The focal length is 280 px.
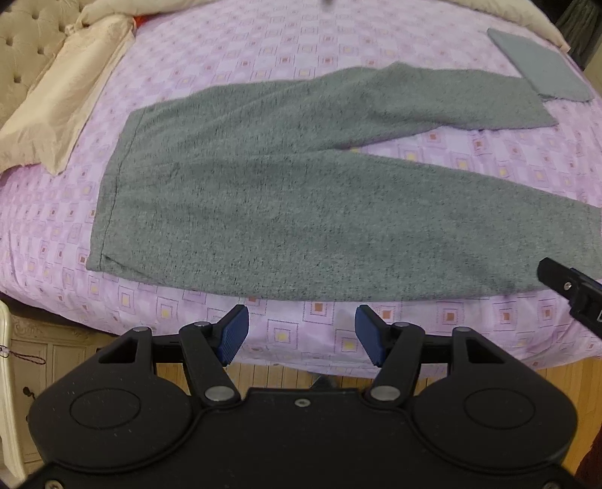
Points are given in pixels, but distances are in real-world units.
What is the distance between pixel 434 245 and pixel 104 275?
44.7 centimetres

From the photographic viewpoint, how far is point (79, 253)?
0.351 meters

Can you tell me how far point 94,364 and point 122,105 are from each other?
591mm

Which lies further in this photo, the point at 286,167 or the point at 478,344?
the point at 286,167

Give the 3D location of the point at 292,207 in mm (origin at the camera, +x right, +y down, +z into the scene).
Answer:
(-13, -50, 321)

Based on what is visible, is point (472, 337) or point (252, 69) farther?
point (252, 69)

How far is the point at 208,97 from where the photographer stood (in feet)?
1.209

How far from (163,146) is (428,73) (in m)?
0.440

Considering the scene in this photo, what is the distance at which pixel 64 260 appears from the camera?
0.351 m

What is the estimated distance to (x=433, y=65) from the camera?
1.255 ft

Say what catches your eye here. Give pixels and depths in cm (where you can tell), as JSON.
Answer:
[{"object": "cream pillow", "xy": [64, 102]}, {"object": "purple bedsheet", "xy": [240, 52], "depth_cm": 43.4}]

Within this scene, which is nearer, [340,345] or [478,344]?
[478,344]

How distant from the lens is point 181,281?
31.1 cm

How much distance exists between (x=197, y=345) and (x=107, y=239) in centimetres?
35.6

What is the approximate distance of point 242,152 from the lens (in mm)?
331

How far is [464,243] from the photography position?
0.285 meters

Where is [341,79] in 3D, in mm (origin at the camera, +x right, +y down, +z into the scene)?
(53, -244, 346)

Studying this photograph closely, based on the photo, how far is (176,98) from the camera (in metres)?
0.390
